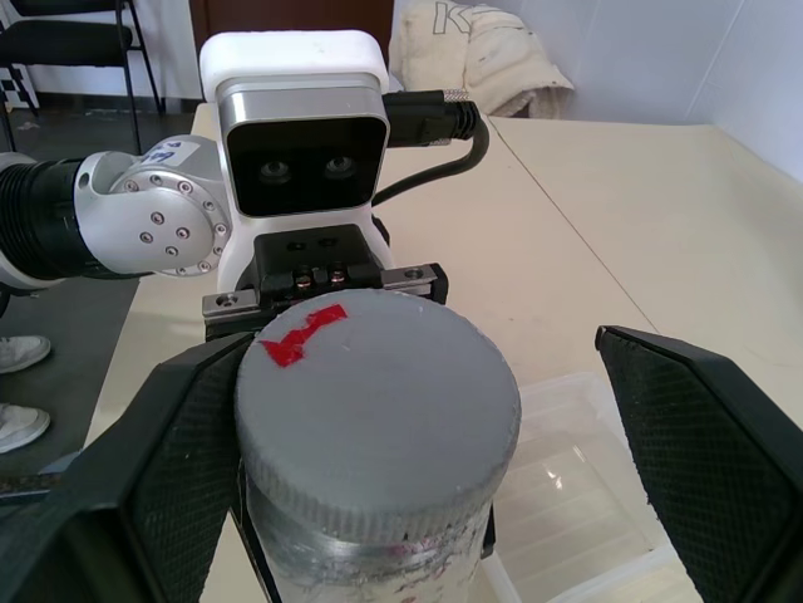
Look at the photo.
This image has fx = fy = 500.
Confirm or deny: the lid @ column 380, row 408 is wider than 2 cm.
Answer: yes
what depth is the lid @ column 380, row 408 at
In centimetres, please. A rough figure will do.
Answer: 8 cm
